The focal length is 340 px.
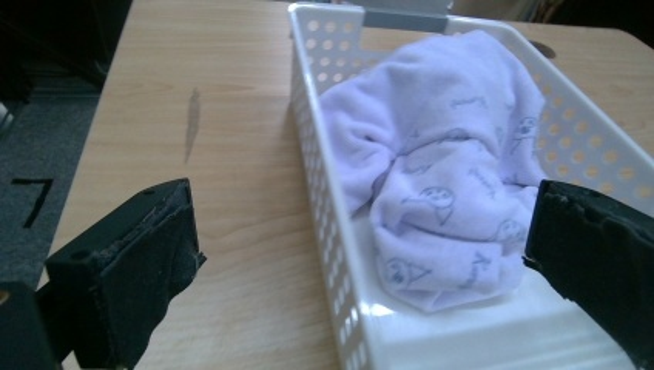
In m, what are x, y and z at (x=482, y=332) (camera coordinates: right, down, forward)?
(0.094, 0.089, 0.201)

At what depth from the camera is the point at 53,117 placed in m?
1.413

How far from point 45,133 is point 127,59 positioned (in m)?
1.406

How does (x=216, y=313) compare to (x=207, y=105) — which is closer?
(x=216, y=313)

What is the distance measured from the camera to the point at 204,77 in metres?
0.322

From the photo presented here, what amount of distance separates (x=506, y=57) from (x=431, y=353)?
236 millimetres

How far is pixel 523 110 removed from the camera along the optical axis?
255mm

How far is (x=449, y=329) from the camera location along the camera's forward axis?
199 mm

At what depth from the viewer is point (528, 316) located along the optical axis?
214mm

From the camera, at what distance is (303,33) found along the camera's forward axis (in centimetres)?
27.2

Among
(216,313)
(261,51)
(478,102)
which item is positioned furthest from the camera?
(261,51)

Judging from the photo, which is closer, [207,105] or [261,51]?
[207,105]

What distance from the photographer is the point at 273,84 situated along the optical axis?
0.335 m

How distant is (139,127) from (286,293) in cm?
18.0

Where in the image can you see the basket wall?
(309, 116)

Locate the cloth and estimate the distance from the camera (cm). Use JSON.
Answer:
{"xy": [440, 178], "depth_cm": 20.9}

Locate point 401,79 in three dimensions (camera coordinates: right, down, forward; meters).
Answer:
(0.056, -0.080, 0.251)

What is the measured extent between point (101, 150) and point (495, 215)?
0.274 metres

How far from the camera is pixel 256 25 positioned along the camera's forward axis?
15.92 inches
